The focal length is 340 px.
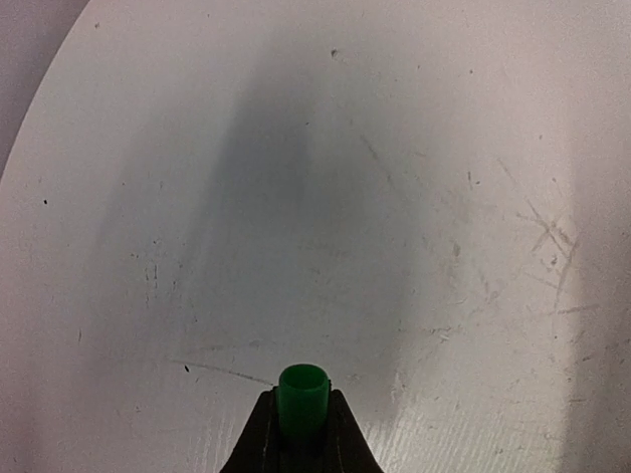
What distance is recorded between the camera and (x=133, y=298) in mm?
153

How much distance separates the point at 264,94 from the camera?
6.67 inches

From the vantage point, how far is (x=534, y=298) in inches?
5.77

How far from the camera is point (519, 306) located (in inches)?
5.75

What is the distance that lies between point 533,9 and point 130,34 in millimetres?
292

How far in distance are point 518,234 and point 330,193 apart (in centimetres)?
9.8

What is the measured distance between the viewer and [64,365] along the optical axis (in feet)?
0.483

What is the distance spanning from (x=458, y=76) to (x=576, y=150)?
0.279 ft

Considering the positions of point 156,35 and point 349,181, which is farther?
point 156,35

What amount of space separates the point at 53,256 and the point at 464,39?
27.9 centimetres

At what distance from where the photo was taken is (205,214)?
159 millimetres

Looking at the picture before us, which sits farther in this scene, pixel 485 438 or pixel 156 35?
pixel 156 35

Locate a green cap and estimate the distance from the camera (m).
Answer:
[302,393], 0.069 m

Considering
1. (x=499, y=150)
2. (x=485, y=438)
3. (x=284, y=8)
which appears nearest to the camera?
(x=485, y=438)

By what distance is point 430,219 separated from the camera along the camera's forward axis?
0.509ft

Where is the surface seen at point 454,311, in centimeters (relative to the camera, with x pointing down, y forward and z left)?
(3.5, 14.7, -6.4)

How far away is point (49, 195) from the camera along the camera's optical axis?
16.5cm

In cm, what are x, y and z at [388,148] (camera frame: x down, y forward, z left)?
(-4.3, 16.2, -3.6)
